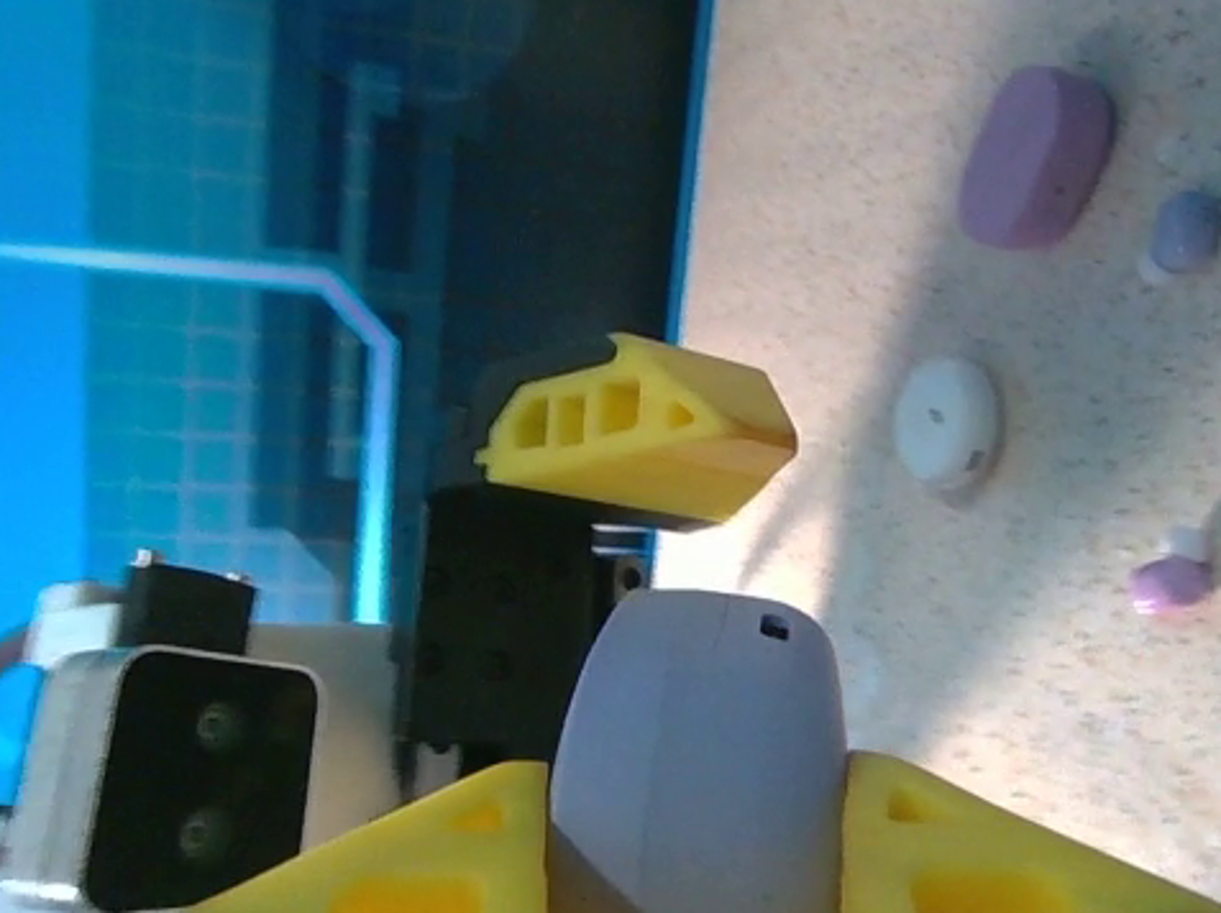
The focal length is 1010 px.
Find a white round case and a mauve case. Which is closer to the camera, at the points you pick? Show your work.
White round case: at (948, 425), depth ~ 35.7 cm
Mauve case: at (1037, 157), depth ~ 30.9 cm
Compare the depths: 30.9 < 35.7
Closer: mauve case
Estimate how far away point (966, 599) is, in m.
0.37
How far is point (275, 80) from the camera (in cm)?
69.0
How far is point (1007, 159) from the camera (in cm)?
32.4
